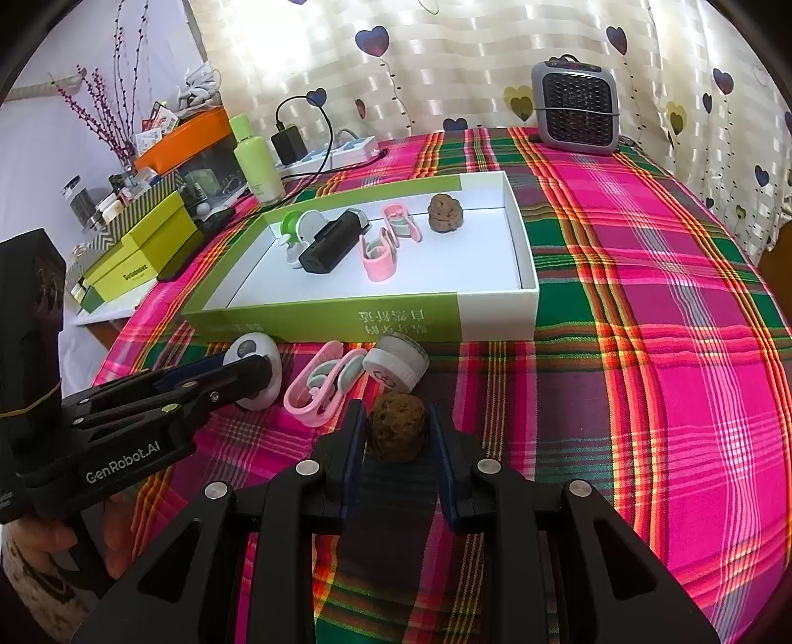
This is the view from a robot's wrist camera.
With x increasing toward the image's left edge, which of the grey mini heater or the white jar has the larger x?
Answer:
The white jar
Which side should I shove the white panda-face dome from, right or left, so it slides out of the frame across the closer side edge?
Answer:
Right
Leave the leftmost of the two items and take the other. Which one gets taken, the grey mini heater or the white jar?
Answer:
The grey mini heater
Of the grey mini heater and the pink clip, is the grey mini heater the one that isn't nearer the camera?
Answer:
Yes
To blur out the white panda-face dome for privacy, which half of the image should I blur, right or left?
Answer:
Left
